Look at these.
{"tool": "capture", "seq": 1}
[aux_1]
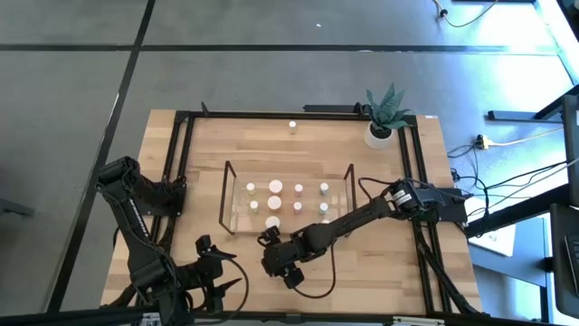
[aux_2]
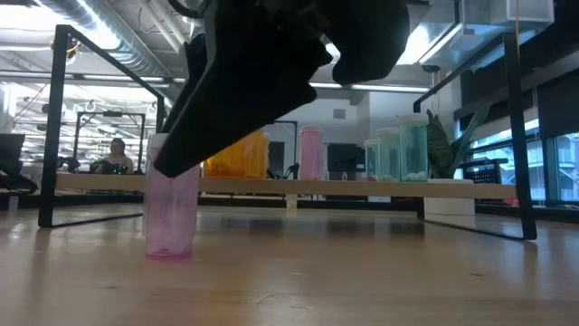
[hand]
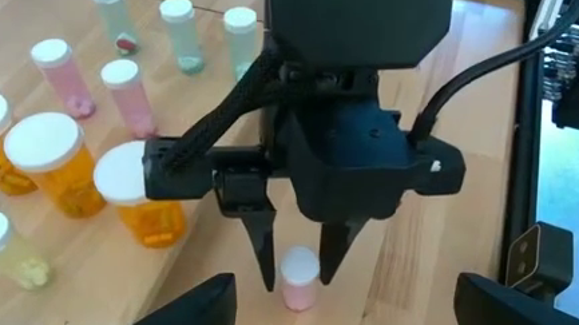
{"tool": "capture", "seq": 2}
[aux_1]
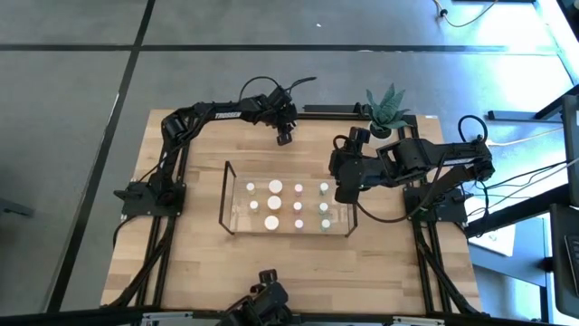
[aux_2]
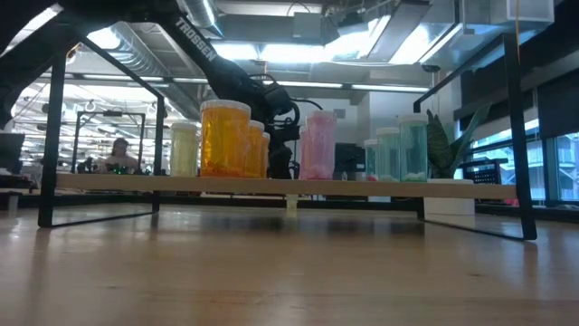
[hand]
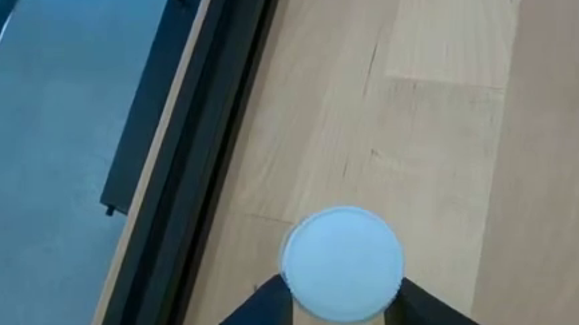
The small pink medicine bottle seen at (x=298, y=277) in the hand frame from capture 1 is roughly 23 mm across.
